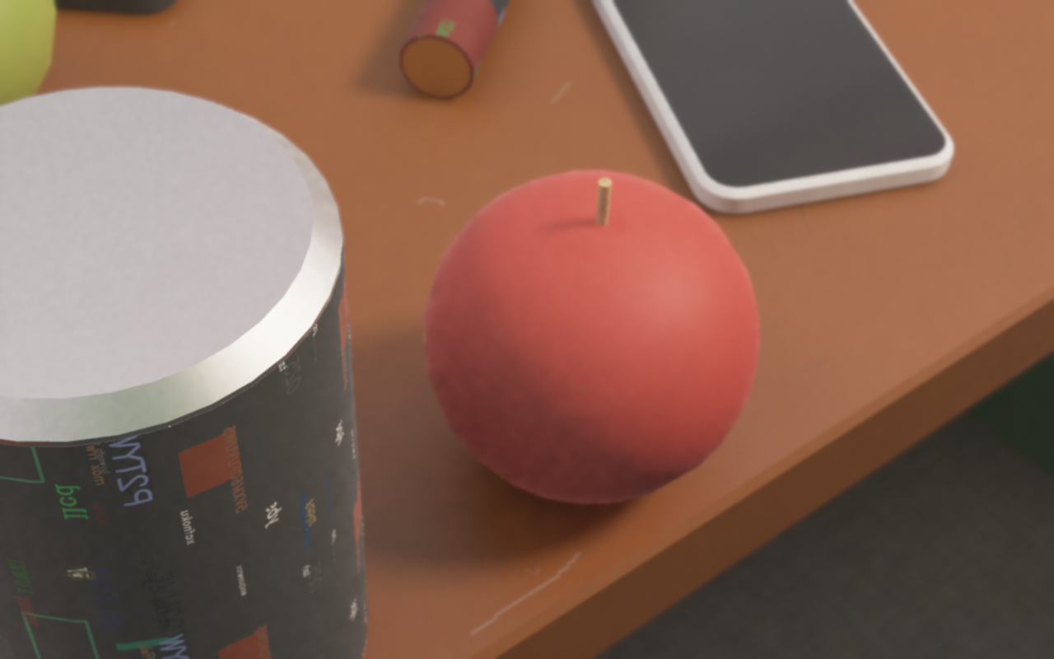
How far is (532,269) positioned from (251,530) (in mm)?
85

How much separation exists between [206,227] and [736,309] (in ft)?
0.380

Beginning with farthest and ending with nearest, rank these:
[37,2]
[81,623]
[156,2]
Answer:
[156,2] > [37,2] > [81,623]

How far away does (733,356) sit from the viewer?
302 millimetres

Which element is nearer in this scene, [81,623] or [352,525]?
[81,623]

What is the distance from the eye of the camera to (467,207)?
39.7 centimetres

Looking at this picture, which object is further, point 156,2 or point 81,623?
point 156,2

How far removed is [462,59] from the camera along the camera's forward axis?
415 mm

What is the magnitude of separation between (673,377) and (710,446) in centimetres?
2.3

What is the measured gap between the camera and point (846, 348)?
1.205 feet

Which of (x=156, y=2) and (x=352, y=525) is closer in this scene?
(x=352, y=525)

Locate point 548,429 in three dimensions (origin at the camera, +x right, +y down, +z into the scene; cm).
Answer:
(0.4, 1.9, 29.5)

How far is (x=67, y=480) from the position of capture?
0.211 metres

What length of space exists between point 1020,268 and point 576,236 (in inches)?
5.72

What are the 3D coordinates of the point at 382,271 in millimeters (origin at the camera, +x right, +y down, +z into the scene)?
(-35, -14, 380)

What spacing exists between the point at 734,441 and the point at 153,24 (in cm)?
21.3

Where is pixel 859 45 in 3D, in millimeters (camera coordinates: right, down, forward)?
(93, -79, 436)

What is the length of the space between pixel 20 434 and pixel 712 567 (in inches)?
7.36

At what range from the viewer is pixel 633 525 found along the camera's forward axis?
0.330m

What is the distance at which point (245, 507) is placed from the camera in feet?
0.753

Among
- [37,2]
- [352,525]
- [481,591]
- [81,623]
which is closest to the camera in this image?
[81,623]

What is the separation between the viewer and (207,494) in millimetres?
222

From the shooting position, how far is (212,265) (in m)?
0.223
